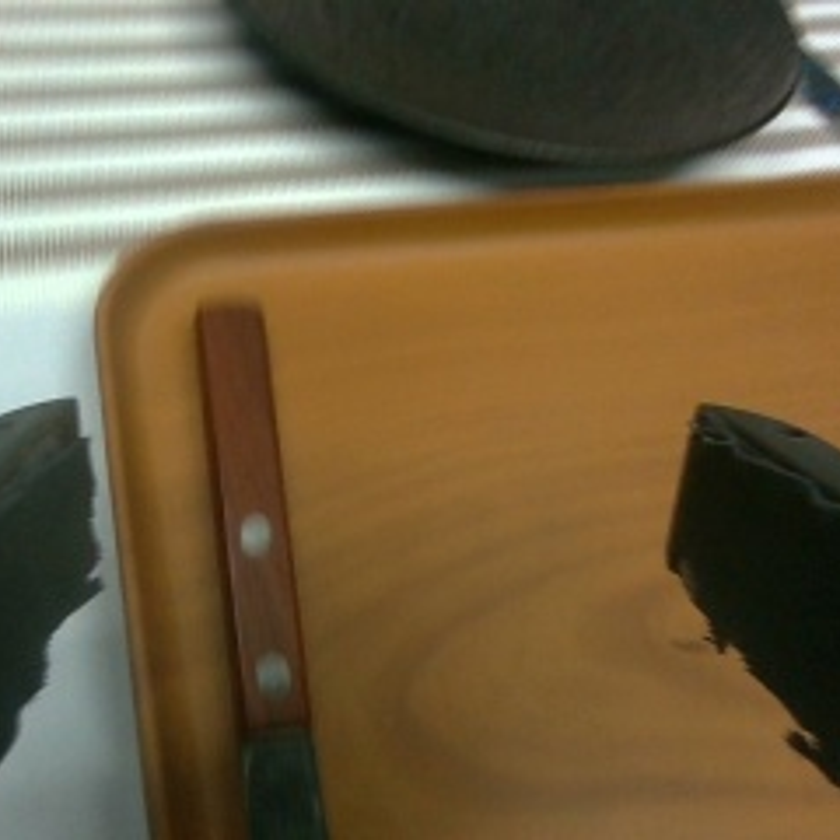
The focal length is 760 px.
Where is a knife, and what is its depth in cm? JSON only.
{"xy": [278, 750], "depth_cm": 13.1}
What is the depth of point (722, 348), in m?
0.205
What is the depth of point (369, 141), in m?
0.238
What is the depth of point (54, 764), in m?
0.134
